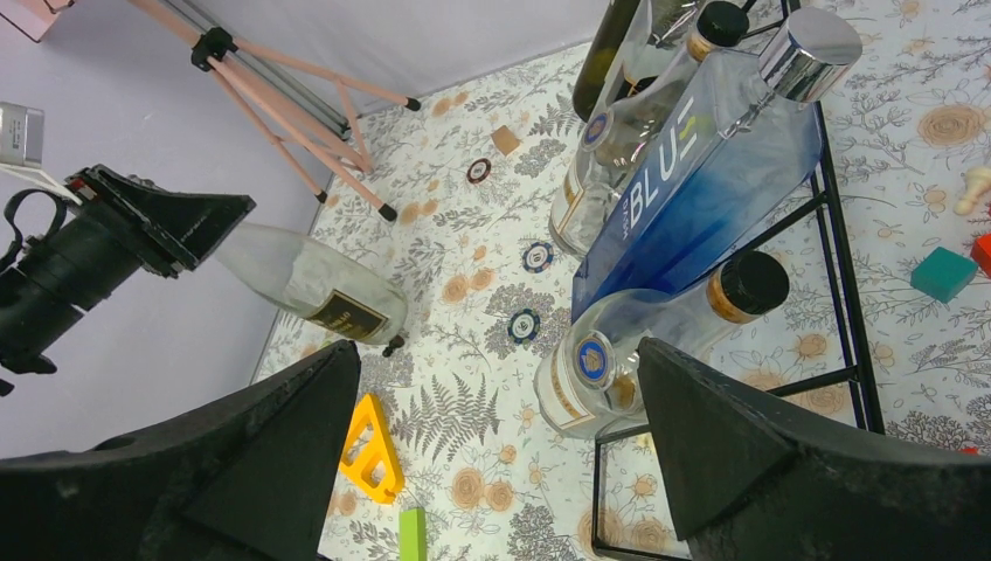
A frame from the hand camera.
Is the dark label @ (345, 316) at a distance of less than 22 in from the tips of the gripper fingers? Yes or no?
Yes

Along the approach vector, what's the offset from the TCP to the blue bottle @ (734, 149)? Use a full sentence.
Projected onto the approach axis, the distance from the fingertips to the blue bottle @ (734, 149) comes to 12.0 cm.

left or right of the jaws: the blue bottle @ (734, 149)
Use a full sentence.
For alignment with the blue bottle @ (734, 149), the direction of travel is right.

